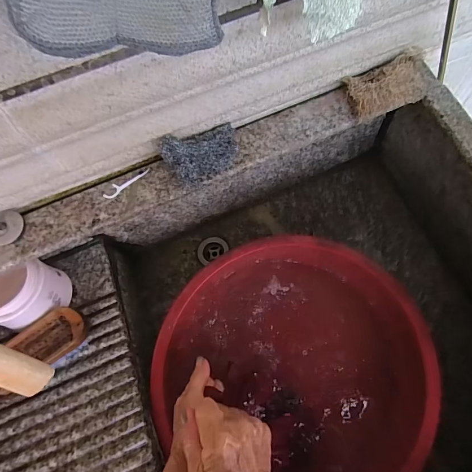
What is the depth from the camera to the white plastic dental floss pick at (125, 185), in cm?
43.9
